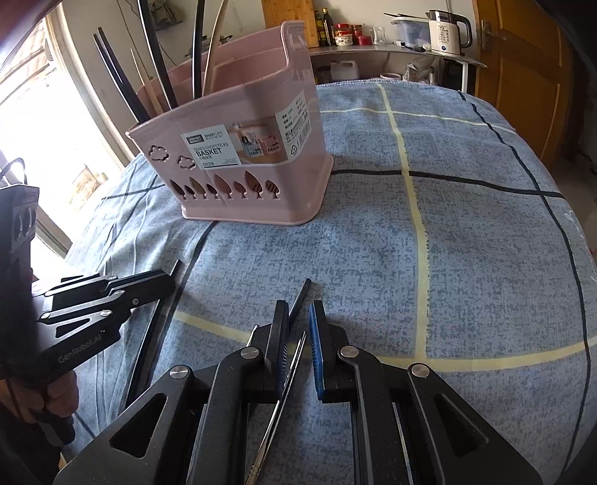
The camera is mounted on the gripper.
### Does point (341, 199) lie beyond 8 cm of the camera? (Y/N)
Y.

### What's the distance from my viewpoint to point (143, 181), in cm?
29.9 cm.

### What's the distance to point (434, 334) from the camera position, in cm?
10.3 cm.

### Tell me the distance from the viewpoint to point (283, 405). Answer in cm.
10.1 cm.

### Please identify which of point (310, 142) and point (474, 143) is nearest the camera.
Point (310, 142).

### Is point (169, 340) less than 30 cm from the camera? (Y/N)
Y.

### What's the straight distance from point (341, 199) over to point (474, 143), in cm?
19.0 cm.

